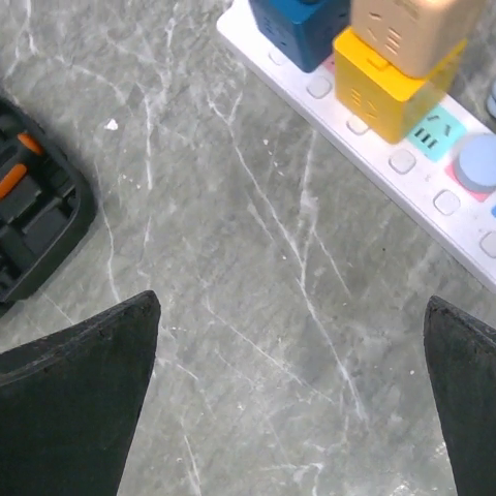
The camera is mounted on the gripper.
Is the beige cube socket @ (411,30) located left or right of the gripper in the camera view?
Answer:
right
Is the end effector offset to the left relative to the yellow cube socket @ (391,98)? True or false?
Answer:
True
